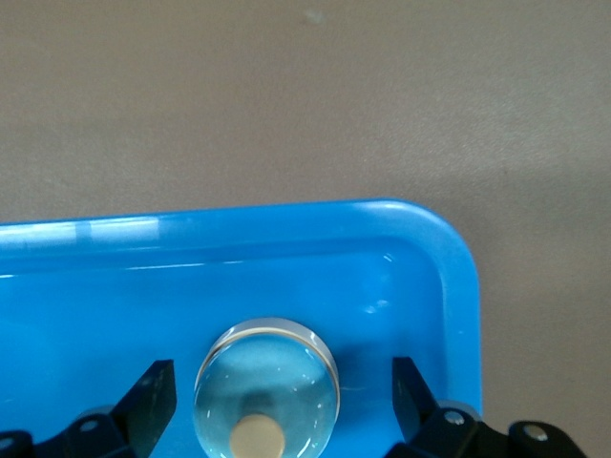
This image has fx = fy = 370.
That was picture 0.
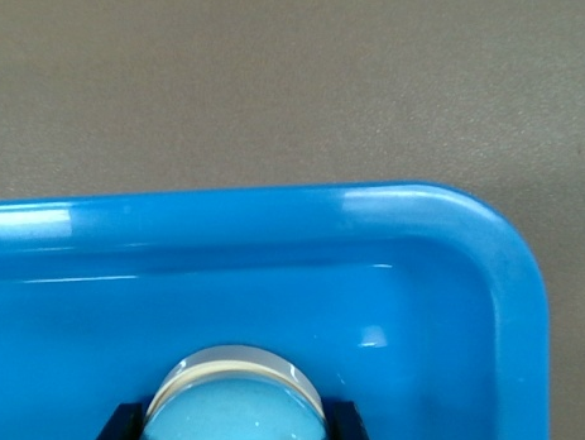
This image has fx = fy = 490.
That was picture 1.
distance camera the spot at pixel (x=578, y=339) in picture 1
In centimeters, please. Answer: 15.8 centimetres
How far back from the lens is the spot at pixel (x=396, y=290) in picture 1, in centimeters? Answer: 15.1 centimetres
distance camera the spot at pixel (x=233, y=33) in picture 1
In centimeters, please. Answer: 15.2 centimetres
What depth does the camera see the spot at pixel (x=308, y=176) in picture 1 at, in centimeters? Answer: 15.3 centimetres
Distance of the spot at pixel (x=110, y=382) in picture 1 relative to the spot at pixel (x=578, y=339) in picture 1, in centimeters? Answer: 15.0 centimetres
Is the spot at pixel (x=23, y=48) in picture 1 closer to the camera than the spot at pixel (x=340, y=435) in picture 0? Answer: yes
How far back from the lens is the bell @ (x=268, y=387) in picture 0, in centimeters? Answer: 13.8 centimetres
